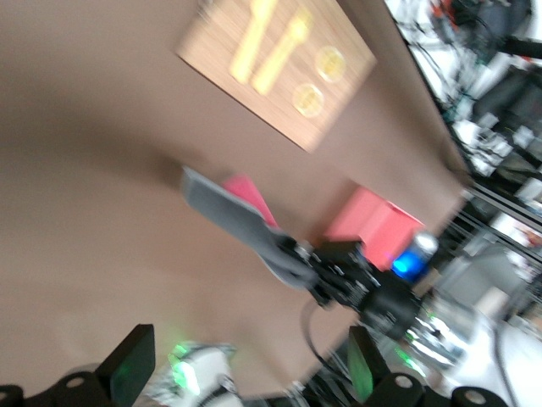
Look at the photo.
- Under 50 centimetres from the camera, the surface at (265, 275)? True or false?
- False
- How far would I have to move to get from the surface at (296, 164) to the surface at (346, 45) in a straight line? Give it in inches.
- Approx. 10 inches
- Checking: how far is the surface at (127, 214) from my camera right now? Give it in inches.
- Approx. 24 inches
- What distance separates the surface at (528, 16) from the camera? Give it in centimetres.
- Approx. 83 centimetres
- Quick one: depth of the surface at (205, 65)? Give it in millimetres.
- Approx. 520 millimetres
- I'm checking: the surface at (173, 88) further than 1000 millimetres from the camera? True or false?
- False
